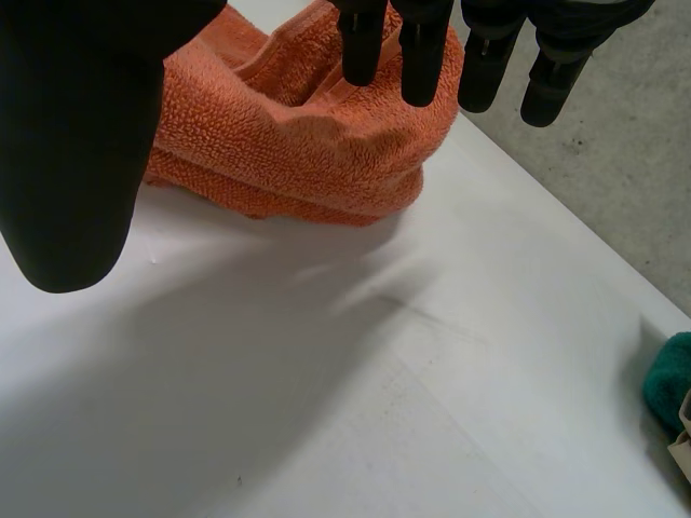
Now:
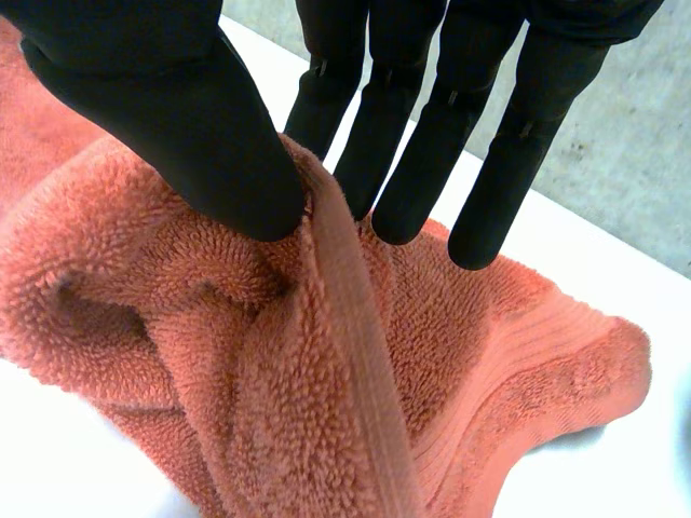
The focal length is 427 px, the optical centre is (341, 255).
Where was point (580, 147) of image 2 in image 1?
[579, 142]
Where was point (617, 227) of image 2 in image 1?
[593, 219]
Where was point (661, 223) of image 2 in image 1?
[632, 223]
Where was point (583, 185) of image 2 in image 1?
[574, 177]
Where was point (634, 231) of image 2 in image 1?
[608, 226]
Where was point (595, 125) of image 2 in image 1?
[597, 125]
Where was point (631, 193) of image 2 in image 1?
[613, 192]
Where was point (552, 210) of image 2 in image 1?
[543, 195]
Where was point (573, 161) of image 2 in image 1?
[571, 154]
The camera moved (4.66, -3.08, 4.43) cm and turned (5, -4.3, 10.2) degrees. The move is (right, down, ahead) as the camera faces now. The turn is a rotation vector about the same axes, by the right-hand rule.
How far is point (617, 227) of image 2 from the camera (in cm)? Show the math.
In image 1: (593, 219)
Lens distortion: small
Without the rotation = (593, 219) rotated by (-5, 4.3, -10.2) degrees = (628, 207)
Disparity in y = 207 - 227 = -20 px
Pixels from centre = 207 - 255 = -48 px
Depth = (focal length · move down - pixels from centre · move ahead) / disparity = (427 · (-3.08) - (-48) · 4.43) / (-20) = (-1315.16 - (-212.64)) / (-20) = -1102.52 / (-20) = 55.1 cm
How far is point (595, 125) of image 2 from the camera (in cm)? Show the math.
In image 1: (597, 125)
Lens distortion: small
Without the rotation = (597, 125) rotated by (-5, 4.3, -10.2) degrees = (610, 113)
Disparity in x = 610 - 595 = 15 px
Pixels from centre = 610 - 341 = 269 px
Depth = (focal length · move right - pixels from centre · move ahead) / disparity = (427 · 4.66 - 269 · 4.43) / 15 = (1989.82 - 1191.67) / 15 = 798.15 / 15 = 53.2 cm
